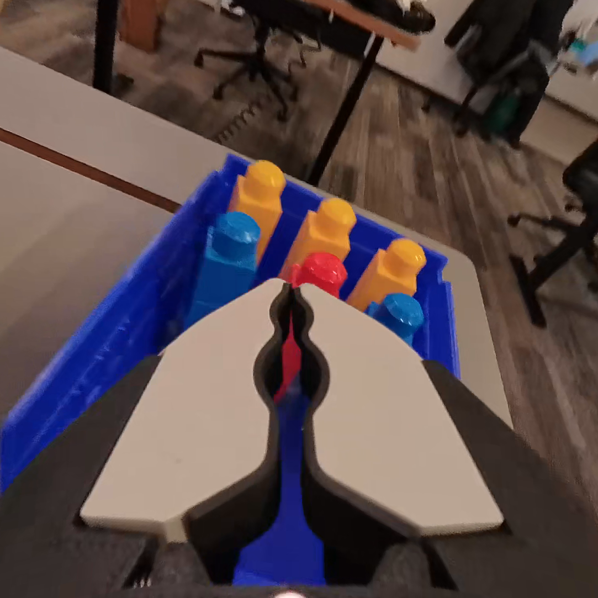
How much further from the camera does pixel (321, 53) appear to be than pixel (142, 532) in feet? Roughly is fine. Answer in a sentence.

Along the optical axis, pixel (321, 53) lies beyond pixel (142, 532) by 13 feet.

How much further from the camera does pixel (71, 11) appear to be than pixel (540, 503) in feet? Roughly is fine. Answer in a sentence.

Along the optical axis, pixel (71, 11) lies beyond pixel (540, 503) by 8 feet.

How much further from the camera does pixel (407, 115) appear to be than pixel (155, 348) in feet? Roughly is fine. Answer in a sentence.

Along the optical axis, pixel (407, 115) lies beyond pixel (155, 348) by 11 feet.

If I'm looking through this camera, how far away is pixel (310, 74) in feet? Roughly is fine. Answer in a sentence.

The distance from the camera to pixel (310, 74) is 11 feet.

